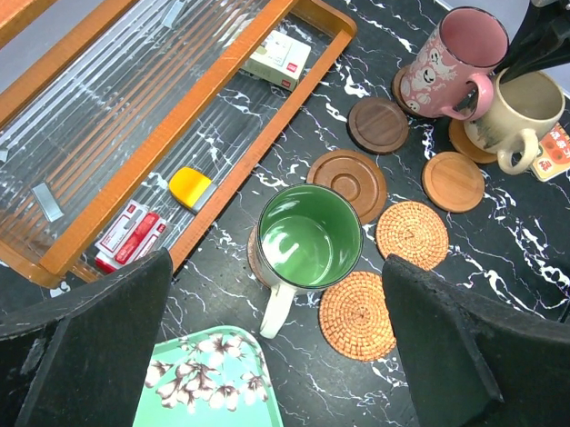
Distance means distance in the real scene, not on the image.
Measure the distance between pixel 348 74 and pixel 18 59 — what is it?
0.41 meters

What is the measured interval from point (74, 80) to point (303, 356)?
374 millimetres

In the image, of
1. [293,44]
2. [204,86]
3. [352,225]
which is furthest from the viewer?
[293,44]

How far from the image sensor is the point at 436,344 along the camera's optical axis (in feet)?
0.32

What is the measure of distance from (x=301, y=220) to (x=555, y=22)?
1.068ft

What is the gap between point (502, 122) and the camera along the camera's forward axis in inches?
17.05

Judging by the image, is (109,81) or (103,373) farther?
(109,81)

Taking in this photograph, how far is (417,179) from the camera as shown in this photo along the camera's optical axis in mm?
501

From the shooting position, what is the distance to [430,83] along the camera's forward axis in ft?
1.49

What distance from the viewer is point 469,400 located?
0.264 feet

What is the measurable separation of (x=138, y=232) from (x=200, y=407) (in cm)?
20.7

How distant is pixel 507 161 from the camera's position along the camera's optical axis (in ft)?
1.48

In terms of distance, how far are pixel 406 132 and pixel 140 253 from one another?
0.39 meters

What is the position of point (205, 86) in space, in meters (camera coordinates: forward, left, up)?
(0.323, 0.072, 0.115)

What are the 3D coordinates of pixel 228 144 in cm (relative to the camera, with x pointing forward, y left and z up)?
(48.2, 7.6, 9.3)

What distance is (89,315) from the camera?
8.6 centimetres

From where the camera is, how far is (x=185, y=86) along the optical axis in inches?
13.00

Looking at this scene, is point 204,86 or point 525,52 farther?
point 525,52

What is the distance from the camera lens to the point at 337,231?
15.78 inches

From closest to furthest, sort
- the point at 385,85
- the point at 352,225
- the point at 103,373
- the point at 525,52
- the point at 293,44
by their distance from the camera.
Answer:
the point at 103,373 → the point at 352,225 → the point at 525,52 → the point at 293,44 → the point at 385,85

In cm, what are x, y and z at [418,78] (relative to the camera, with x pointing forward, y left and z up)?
(46.9, -17.5, 17.7)

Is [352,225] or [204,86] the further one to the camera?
[352,225]

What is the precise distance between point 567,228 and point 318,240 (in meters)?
0.37
